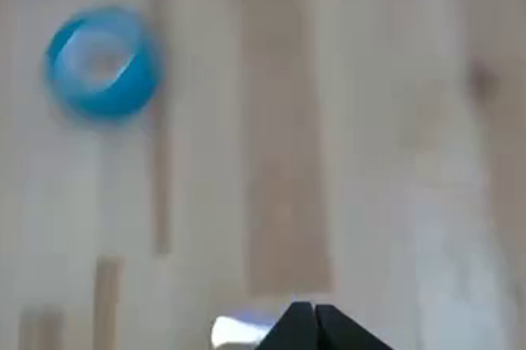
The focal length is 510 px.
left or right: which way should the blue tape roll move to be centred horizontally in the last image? Right
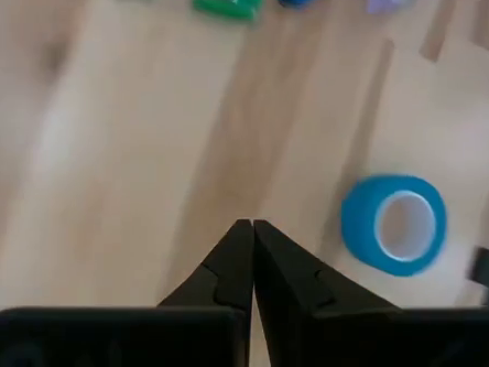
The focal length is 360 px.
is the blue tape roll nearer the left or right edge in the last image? Right
